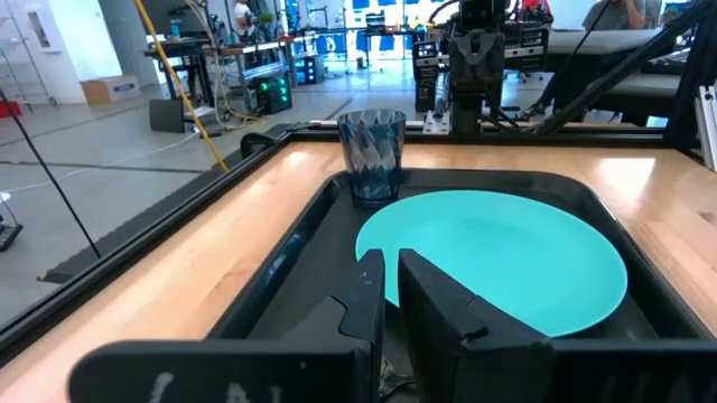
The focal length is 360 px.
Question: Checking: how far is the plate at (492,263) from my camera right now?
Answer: approximately 368 mm

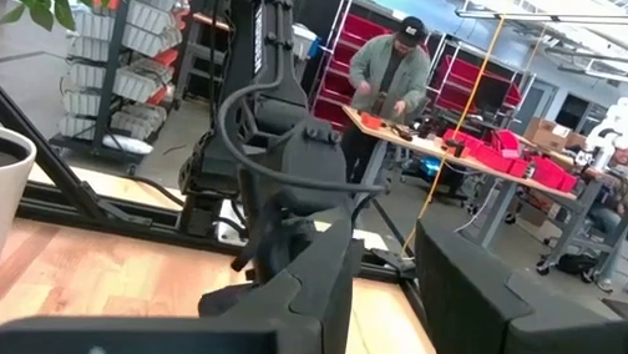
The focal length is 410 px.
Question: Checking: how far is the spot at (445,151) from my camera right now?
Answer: approximately 2535 mm

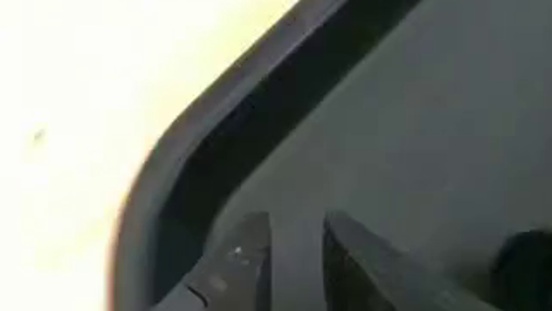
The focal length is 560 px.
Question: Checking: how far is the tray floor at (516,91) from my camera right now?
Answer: approximately 179 mm

